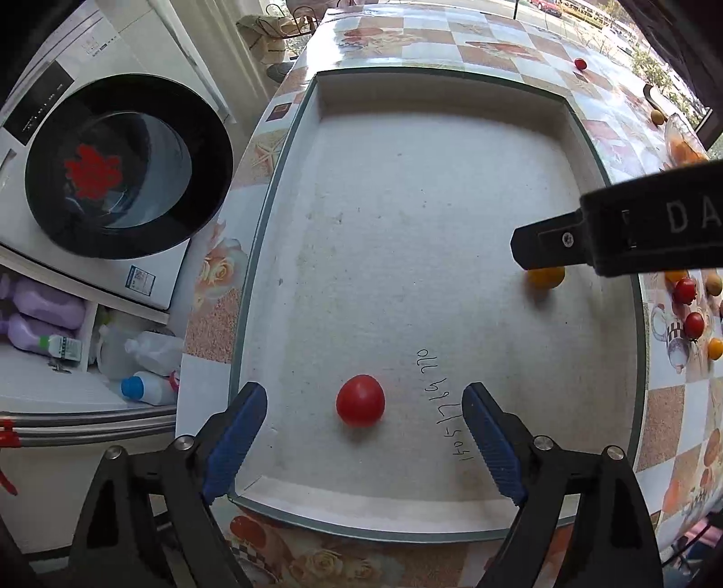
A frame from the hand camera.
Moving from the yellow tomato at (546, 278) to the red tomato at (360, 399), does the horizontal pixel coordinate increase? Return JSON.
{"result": "no"}
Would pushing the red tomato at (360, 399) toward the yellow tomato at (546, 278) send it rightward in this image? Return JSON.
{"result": "yes"}
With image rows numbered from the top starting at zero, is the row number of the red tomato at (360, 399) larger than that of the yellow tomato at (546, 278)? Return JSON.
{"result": "yes"}
